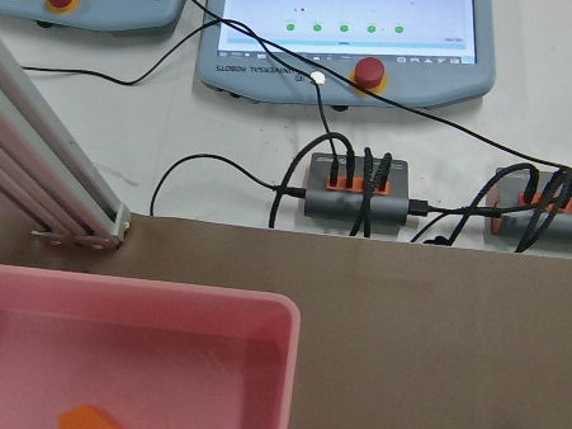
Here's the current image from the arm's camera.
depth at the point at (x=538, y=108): 60 cm
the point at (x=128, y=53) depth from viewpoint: 64 cm
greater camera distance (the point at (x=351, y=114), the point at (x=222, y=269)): the point at (x=351, y=114)
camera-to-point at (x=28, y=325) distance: 43 cm
